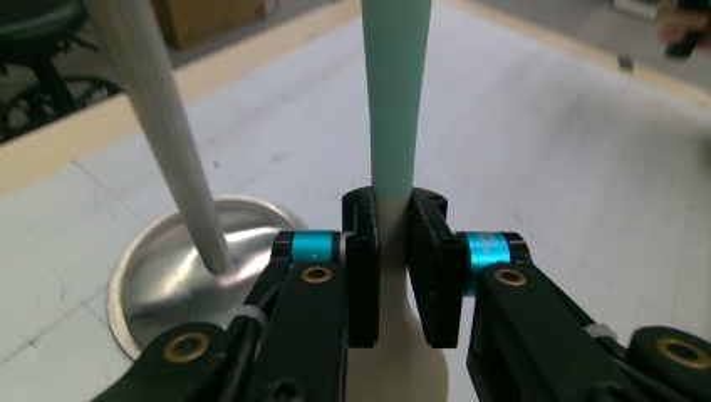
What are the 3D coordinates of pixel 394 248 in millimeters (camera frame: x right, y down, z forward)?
(11, 14, 105)

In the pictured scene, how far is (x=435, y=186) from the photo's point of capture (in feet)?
1.155

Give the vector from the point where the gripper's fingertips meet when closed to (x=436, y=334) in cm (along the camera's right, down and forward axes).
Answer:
(0.8, 2.2, -3.3)

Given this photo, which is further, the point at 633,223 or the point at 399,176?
the point at 633,223

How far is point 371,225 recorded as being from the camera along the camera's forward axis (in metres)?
0.087

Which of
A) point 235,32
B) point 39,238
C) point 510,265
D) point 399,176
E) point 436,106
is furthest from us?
point 235,32

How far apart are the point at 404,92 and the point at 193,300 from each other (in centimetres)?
21.8

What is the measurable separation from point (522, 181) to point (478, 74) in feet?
0.662

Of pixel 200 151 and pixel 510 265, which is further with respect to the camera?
pixel 200 151

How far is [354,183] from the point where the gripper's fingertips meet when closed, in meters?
0.231

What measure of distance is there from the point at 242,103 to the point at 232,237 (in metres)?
0.187

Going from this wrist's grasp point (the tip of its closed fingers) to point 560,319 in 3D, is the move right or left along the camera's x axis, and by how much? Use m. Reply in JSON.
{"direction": "right", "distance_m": 0.023}

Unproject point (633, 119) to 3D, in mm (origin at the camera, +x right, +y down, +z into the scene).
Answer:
(363, -107, 472)

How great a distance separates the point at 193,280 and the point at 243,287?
3.4 centimetres

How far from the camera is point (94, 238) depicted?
0.276m

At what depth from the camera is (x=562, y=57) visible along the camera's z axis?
567 millimetres

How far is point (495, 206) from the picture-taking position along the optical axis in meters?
0.344

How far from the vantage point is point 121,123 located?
365mm

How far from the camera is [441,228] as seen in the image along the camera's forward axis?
0.084 metres

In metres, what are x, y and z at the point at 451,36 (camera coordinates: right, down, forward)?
(0.151, -0.260, 0.570)

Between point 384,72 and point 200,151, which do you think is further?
point 200,151

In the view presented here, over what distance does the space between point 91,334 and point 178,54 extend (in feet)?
5.407

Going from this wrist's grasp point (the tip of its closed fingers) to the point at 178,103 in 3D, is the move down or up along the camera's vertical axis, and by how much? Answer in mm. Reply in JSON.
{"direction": "up", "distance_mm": 49}

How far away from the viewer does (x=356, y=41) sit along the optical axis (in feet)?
1.712

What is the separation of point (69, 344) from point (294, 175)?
0.667 feet

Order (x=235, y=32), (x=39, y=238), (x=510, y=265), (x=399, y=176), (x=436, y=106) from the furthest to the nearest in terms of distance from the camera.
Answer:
(x=235, y=32) > (x=436, y=106) > (x=39, y=238) > (x=399, y=176) > (x=510, y=265)

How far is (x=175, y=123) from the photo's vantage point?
0.515 ft
